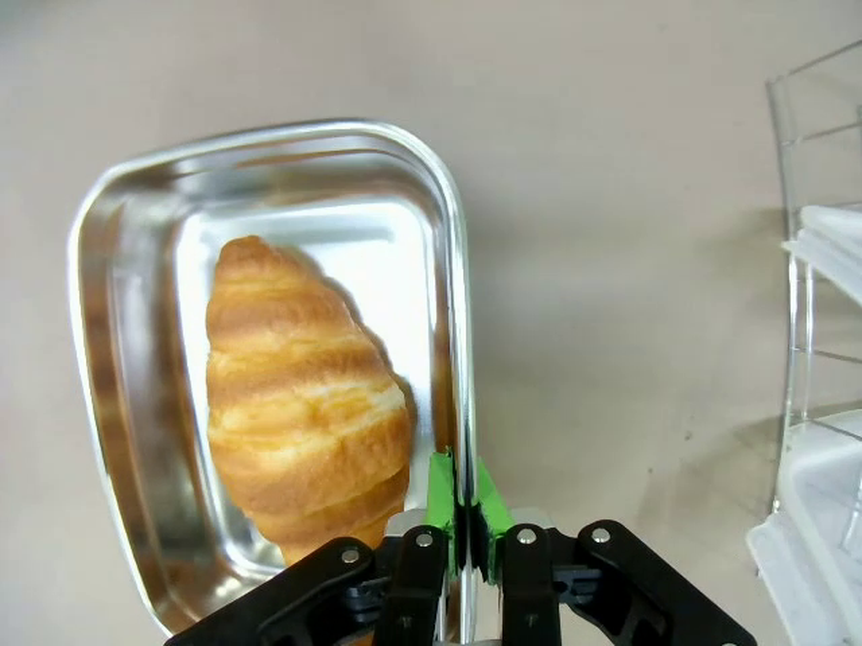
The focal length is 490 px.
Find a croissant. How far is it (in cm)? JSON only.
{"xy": [310, 431], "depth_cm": 13.8}
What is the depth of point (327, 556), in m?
0.092
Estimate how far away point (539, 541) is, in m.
0.098
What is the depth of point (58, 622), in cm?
23.6
